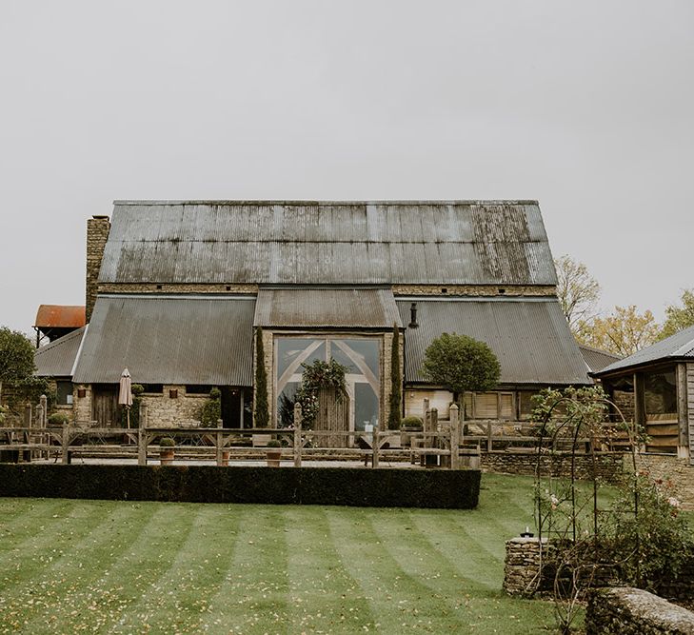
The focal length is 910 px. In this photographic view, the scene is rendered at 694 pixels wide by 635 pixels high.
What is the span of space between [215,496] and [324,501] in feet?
7.25

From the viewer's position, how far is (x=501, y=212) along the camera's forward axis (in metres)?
35.9

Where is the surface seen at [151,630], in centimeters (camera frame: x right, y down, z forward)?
(-210, 337, 980)

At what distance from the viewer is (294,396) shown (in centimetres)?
2847

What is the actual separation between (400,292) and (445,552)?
19.4 meters

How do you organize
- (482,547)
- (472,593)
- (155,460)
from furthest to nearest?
(155,460)
(482,547)
(472,593)

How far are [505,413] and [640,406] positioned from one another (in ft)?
26.7

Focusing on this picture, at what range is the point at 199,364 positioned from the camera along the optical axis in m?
29.9

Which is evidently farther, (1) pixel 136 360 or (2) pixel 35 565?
(1) pixel 136 360

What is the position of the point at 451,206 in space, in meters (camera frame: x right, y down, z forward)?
(4.17, -4.43, 36.28)

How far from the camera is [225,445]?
20000mm

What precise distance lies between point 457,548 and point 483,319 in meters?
18.3

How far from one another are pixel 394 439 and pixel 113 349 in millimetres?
9855

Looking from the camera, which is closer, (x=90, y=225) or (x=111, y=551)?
(x=111, y=551)

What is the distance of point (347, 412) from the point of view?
2859 cm

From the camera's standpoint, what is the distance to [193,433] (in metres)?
20.0

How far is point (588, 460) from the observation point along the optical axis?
913 inches

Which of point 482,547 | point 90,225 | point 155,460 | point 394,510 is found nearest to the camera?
point 482,547

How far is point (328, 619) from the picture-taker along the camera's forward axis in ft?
33.5

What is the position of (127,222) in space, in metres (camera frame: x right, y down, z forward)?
(-8.47, -3.67, 35.12)

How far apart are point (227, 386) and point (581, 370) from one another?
11559 mm

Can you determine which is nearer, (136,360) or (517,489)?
(517,489)

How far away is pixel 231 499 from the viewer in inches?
730
